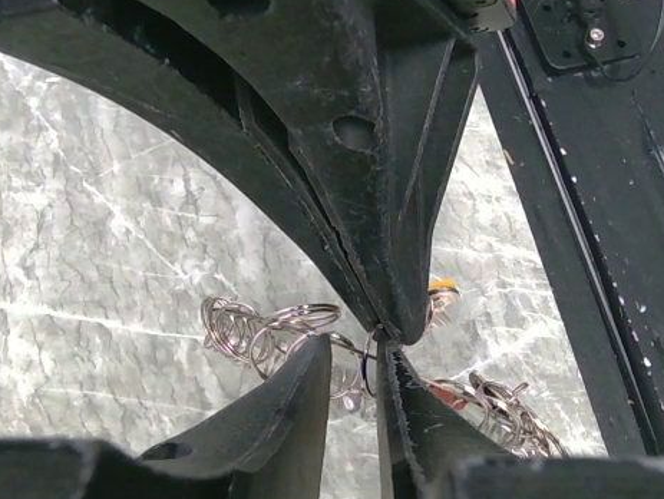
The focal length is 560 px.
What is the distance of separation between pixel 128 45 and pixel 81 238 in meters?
0.303

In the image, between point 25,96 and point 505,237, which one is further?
point 25,96

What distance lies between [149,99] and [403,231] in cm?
6.4

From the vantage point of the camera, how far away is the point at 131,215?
356mm

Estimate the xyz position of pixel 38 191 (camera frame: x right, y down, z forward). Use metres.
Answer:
(-0.182, -0.036, 0.365)

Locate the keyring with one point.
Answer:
(255, 333)

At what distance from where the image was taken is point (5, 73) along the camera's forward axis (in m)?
0.398

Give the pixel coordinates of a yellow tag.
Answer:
[445,284]

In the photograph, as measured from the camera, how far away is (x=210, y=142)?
0.343 ft

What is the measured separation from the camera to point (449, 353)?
0.316 meters

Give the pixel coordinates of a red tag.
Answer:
[452,395]

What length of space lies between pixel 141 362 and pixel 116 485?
0.306 m

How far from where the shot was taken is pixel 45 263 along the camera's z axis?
1.139 feet

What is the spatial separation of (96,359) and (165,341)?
39 millimetres

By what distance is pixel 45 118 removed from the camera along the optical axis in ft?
1.259

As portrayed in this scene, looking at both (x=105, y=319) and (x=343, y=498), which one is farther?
(x=105, y=319)

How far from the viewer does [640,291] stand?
322 millimetres

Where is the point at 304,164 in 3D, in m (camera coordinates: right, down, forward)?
(-0.005, -0.016, 0.107)

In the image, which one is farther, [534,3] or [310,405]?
[534,3]

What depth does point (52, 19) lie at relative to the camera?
0.071 m
